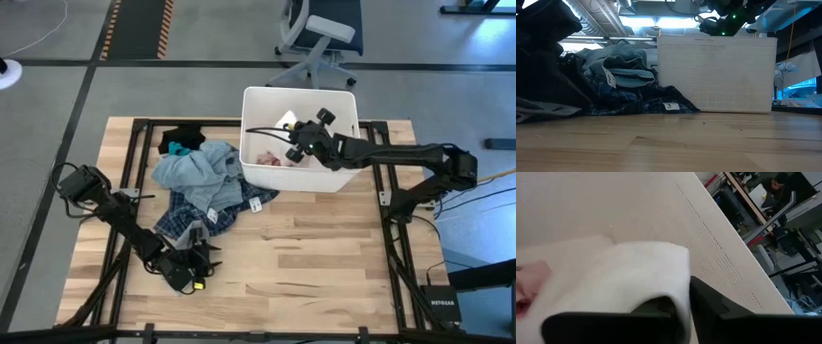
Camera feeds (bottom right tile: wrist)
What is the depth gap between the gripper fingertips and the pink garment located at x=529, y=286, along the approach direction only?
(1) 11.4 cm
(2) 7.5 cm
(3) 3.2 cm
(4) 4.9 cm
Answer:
2
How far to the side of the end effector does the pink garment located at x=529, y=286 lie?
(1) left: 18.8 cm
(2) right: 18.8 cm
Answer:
1
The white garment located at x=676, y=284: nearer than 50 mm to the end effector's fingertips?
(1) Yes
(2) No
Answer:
1
